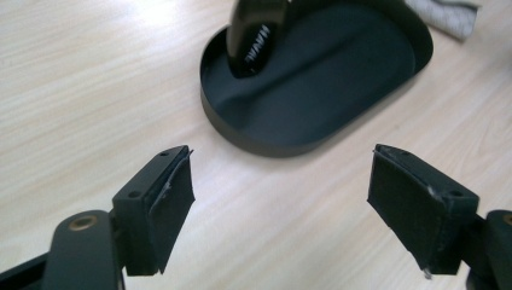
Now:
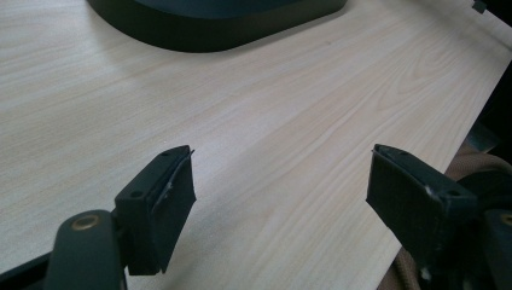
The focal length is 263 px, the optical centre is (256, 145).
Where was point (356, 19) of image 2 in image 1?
[424, 92]
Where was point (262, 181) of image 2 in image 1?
[345, 275]
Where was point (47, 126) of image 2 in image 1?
[201, 237]
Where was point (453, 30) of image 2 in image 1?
out of view
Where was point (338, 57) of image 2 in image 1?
[406, 142]
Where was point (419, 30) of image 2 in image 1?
[490, 92]
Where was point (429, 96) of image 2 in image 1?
[493, 175]
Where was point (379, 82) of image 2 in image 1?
[444, 165]
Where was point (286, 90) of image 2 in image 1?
[361, 185]
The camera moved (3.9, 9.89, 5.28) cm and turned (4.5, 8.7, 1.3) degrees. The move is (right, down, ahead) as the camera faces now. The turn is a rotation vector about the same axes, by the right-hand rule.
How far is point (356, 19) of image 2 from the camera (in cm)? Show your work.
Same point in image 1: (424, 92)
Lens distortion: small
Corrected for the turn = (424, 92) rotated by (-4.5, -8.7, -1.3) degrees = (370, 113)
Parallax in y = 113 − 19 = 94 px
Pixels from centre = 113 − 145 = -32 px
Depth = (focal length × move down − pixels from centre × move ahead) / parallax = (263 × 9.89 − (-32) × 5.28) / 94 = (2601.07 − (-168.96)) / 94 = 2770.03 / 94 = 29.5 cm
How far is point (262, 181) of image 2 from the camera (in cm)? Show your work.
Same point in image 1: (345, 275)
Lens distortion: small
Corrected for the turn = (345, 275) rotated by (-4.5, -8.7, -1.3) degrees = (308, 294)
Parallax in y = 294 − 181 = 113 px
Pixels from centre = 294 − 145 = 149 px
Depth = (focal length × move down − pixels from centre × move ahead) / parallax = (263 × 9.89 − 149 × 5.28) / 113 = (2601.07 − 786.72) / 113 = 1814.35 / 113 = 16.1 cm
